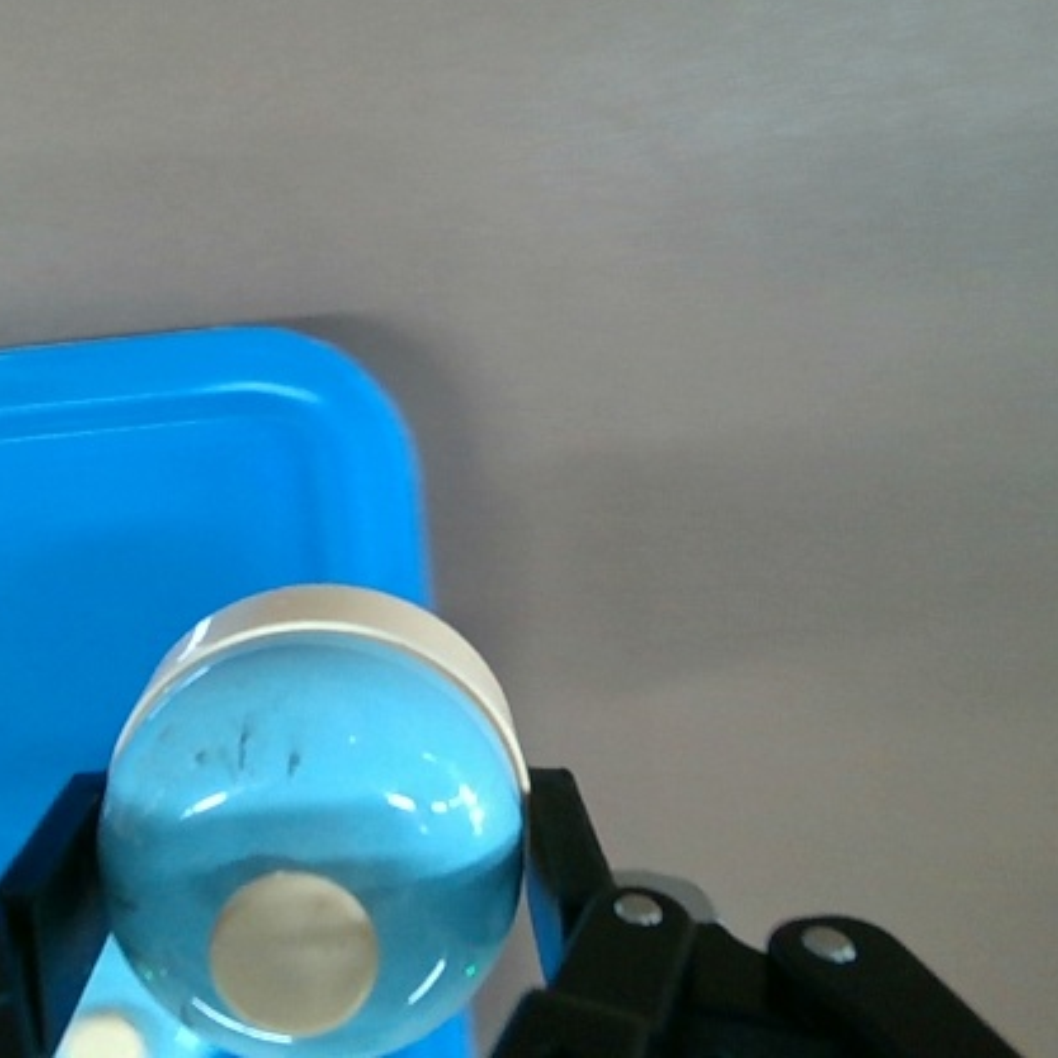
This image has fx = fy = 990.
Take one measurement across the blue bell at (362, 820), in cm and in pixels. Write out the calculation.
True size ≈ 5.6 cm
Edges: (100, 820), (523, 820)
Apparent size = 523 - 100 = 423 px
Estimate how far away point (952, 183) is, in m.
0.238
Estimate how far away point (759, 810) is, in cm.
27.3
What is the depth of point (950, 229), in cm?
24.0
